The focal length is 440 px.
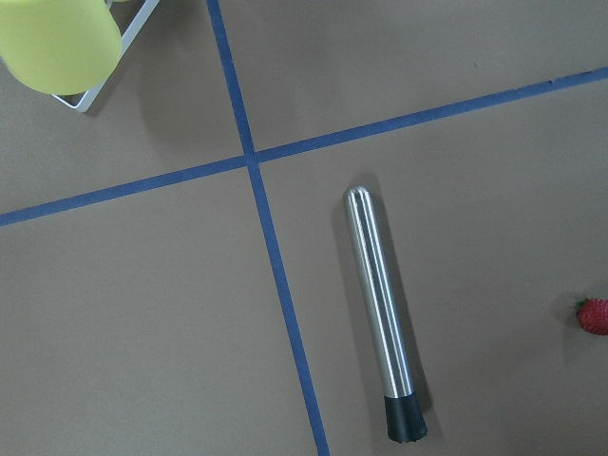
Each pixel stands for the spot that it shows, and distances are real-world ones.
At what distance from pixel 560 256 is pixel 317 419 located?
0.249m

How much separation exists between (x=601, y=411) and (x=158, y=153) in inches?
17.30

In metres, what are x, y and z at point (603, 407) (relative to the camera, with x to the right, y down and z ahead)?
(0.257, 0.152, 0.377)

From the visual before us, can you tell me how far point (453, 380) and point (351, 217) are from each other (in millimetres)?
165

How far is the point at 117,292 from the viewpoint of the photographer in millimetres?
374

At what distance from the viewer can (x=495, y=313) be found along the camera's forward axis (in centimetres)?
37.7

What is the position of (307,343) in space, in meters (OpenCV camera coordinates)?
(0.002, 0.096, 0.375)

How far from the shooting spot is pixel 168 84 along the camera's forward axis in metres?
0.375

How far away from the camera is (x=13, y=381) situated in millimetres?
372

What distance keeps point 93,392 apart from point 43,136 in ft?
0.726

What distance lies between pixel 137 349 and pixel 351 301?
0.186m

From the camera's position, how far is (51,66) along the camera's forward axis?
0.271m

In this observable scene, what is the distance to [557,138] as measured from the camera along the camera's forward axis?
37.8 cm

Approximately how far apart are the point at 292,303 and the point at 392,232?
0.344 feet

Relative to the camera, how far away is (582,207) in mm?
378

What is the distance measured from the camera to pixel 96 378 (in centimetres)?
37.3

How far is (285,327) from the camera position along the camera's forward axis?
1.230 feet

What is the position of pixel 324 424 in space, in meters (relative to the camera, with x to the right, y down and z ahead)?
(0.017, 0.164, 0.375)
